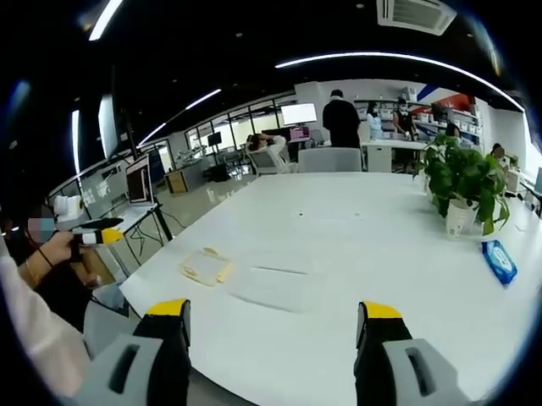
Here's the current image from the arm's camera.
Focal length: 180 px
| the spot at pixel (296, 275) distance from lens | 40.8 centimetres |
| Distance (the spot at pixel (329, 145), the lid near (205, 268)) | 278.2 centimetres |
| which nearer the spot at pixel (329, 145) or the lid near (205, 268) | the lid near (205, 268) |
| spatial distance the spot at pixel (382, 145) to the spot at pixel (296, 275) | 272.6 centimetres |
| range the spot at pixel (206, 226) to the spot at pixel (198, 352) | 56.4 centimetres |
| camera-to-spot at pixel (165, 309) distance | 8.1 centimetres |
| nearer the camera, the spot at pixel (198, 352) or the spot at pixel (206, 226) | the spot at pixel (198, 352) |
